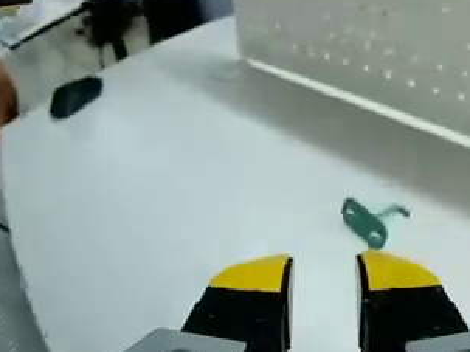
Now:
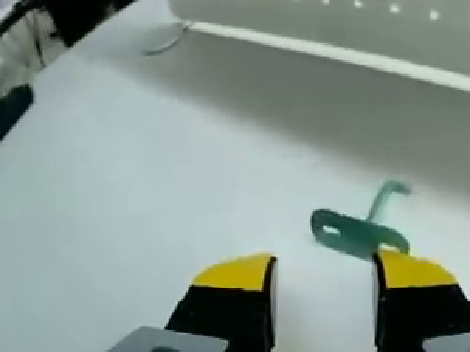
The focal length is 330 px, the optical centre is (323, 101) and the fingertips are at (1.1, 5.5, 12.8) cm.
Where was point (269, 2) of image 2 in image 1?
[321, 59]
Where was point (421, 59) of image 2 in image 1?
[432, 120]
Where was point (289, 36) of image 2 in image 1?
[336, 88]
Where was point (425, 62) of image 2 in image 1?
[435, 123]
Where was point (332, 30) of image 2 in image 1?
[369, 89]
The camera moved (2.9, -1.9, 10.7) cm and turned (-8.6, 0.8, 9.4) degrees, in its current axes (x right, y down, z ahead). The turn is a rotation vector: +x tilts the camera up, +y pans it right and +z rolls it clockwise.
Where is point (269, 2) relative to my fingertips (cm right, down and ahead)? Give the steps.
Match in image 1: (321, 59)
Lens distortion: too large to triangulate
Depth ≈ 25.3 cm
Right of the camera ≈ -4.4 cm
Down from the camera ≈ -8.0 cm
From the fingertips = (right, down, depth) − fingertips = (-4.4, -8.0, 25.3) − (1.1, 5.5, 12.8) = (-5.5, -13.5, 12.5) cm
If I closed now, would that point be between the fingertips? no
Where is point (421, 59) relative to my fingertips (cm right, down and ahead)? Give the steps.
Match in image 1: (432, 120)
Lens distortion: small
Without the rotation = (432, 120) rotated by (8.6, -0.8, -9.4) degrees = (425, 53)
Disparity in y = 53 − 59 = -6 px, too small to triangulate
Depth ≈ 21.1 cm
Right of the camera ≈ 6.5 cm
Down from the camera ≈ -2.8 cm
From the fingertips = (right, down, depth) − fingertips = (6.5, -2.8, 21.1) − (1.1, 5.5, 12.8) = (5.4, -8.3, 8.3) cm
If I closed now, would that point be between the fingertips? no
